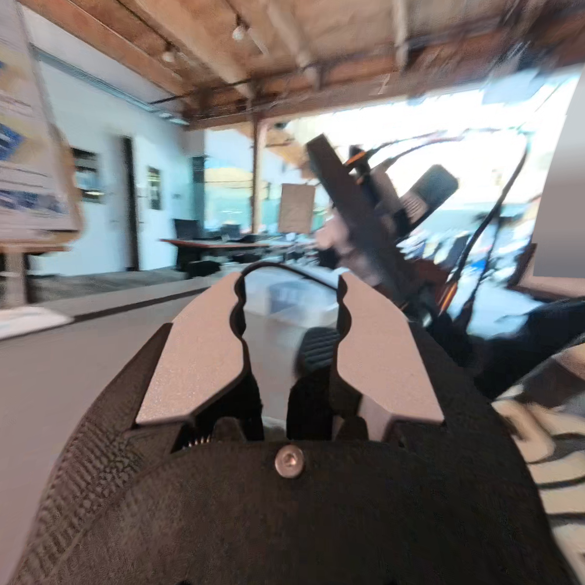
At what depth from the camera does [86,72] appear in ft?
11.316

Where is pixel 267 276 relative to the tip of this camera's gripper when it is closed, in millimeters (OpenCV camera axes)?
(-53, -26, 397)

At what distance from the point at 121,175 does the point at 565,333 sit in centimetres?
568.3

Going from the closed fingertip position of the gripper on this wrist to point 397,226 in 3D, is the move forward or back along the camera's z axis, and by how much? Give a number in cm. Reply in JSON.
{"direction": "forward", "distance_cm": 12.4}

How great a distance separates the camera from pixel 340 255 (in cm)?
29.6

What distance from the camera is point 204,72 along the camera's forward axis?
4.149 metres

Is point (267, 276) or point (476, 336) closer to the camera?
point (476, 336)

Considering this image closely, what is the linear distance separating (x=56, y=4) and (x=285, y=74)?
2.793m

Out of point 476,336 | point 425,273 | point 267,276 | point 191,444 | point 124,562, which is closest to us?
point 124,562

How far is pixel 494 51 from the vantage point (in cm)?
301.7

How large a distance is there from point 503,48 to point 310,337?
4.682 meters

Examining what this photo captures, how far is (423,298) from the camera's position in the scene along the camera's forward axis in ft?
0.716

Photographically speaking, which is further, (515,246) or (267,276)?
(515,246)

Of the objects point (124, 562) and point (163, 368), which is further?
point (163, 368)

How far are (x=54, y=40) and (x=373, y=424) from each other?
5629 mm

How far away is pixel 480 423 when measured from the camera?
0.195ft

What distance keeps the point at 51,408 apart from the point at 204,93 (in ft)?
20.126

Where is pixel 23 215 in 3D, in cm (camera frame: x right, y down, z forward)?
(-45.4, -13.0, 41.4)

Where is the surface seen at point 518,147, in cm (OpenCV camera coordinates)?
(341.1, -218.9, 370.1)

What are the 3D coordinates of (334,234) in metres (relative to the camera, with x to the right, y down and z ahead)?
(0.047, -0.067, 0.280)

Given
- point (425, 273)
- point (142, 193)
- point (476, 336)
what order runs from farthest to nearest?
point (142, 193), point (425, 273), point (476, 336)

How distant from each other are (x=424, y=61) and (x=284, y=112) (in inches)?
86.17

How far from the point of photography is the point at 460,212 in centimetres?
421.9

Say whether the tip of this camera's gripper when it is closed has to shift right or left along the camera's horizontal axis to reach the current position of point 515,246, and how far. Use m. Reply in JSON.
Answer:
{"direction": "right", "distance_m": 3.620}

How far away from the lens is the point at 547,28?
8.910 ft

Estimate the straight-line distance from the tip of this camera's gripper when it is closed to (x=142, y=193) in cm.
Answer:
553.3

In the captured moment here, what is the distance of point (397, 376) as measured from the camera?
0.071 metres
